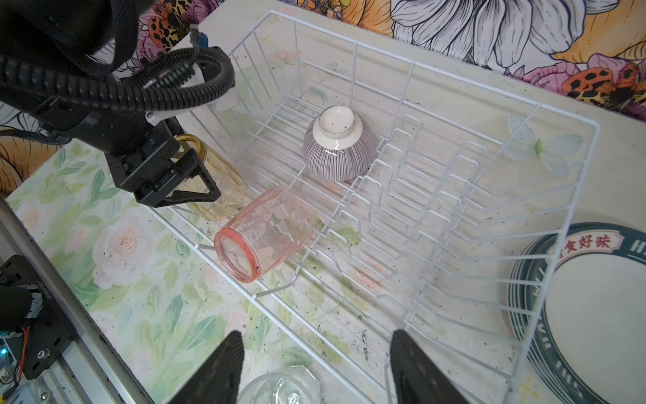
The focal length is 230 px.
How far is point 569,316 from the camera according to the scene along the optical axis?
24.6cm

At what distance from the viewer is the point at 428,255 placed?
1.024 feet

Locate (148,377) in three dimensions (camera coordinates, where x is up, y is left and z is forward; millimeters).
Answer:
(-203, 224, 301)

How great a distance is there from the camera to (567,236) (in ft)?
0.84

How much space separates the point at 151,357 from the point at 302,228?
27.0 centimetres

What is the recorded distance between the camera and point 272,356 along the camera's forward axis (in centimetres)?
29.2

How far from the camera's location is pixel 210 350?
303 millimetres

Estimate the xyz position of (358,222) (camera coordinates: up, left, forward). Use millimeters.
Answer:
(-12, -62, 337)

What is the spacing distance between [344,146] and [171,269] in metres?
0.31

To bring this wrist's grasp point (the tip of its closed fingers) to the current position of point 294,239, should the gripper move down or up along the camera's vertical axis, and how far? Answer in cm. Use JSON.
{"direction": "up", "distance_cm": 2.3}

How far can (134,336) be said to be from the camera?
322 mm

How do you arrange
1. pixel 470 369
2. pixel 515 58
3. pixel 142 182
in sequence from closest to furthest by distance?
pixel 142 182 → pixel 470 369 → pixel 515 58

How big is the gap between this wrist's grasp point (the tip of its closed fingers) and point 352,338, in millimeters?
222

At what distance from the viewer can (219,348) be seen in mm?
81

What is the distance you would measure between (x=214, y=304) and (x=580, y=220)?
20.25 inches

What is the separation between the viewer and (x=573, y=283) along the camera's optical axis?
0.26m

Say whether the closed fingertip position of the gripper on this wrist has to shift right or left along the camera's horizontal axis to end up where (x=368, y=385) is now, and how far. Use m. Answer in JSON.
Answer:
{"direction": "right", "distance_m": 0.063}

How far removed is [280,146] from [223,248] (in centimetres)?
22.6

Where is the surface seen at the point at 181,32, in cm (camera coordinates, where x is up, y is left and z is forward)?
(45.8, 36.4, 60.9)

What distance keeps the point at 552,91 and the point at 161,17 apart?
86.0cm

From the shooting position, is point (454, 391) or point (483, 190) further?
point (483, 190)

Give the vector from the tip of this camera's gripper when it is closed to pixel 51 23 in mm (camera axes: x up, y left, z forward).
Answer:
(151, 148, 34)

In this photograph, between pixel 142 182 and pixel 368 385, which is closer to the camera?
pixel 142 182

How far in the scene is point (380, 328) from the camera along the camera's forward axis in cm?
28.7

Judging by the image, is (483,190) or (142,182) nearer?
(142,182)

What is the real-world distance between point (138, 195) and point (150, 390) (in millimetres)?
250

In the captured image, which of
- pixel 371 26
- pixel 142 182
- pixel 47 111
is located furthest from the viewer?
pixel 371 26
